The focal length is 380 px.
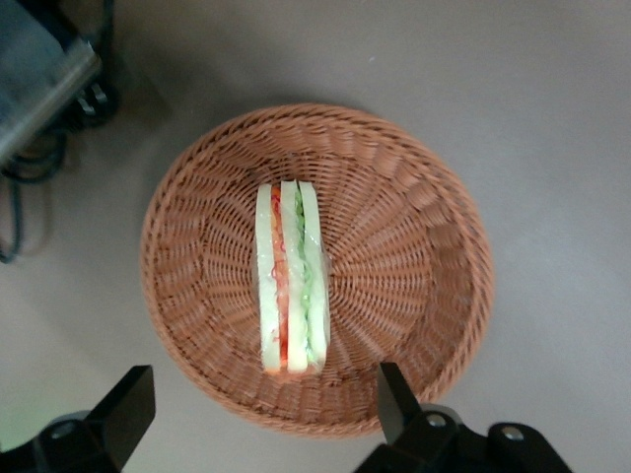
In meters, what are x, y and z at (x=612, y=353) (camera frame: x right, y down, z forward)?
(0.271, 0.103, 0.350)

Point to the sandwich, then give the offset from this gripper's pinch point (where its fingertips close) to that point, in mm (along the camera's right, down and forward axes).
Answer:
(289,291), offset (-9, -17, 111)

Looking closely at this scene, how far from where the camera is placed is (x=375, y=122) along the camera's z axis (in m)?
0.284

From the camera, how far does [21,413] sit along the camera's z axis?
0.468 metres

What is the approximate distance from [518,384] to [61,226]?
1.598 feet

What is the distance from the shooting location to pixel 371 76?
12.45 inches

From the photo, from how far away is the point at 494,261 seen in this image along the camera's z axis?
1.119ft

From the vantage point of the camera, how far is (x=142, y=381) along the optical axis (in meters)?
0.135

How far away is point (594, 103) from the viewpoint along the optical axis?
0.300m

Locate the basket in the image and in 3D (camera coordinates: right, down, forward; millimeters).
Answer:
(414, 198), at (82, -37, 325)

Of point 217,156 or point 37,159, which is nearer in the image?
point 217,156

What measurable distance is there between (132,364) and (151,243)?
7.06 inches

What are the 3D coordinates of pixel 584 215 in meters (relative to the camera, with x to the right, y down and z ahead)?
(0.226, -0.022, 0.322)

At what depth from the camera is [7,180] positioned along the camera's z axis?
0.383 meters

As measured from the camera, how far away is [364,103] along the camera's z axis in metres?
0.322

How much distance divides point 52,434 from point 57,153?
34.6 centimetres

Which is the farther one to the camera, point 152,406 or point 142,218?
point 142,218

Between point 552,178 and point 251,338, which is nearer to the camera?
point 552,178

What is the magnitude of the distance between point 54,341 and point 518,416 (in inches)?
19.96
